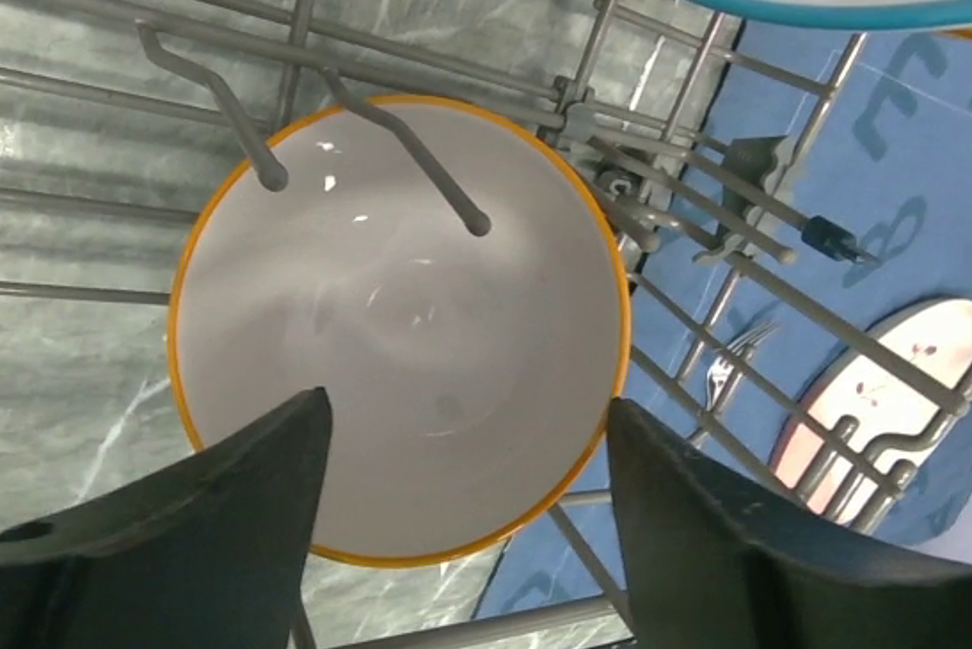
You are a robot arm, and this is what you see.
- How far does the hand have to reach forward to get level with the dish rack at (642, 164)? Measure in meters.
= 0.131
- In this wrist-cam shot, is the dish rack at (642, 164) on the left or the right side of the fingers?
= right
